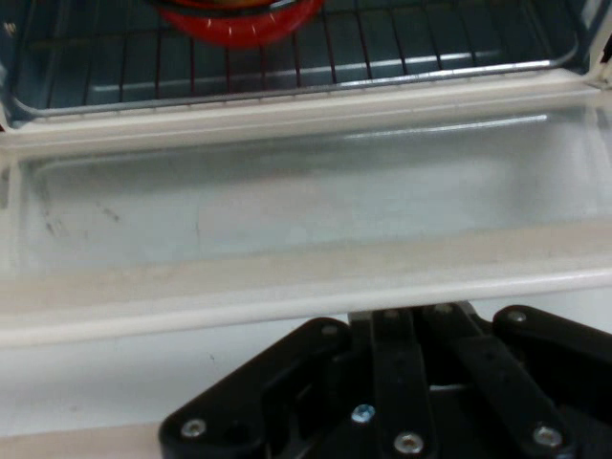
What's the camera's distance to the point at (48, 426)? 0.325 meters
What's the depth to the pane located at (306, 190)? 0.401 meters
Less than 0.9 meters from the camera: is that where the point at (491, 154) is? yes
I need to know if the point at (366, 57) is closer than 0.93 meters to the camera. yes
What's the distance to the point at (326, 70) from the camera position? 0.442 meters
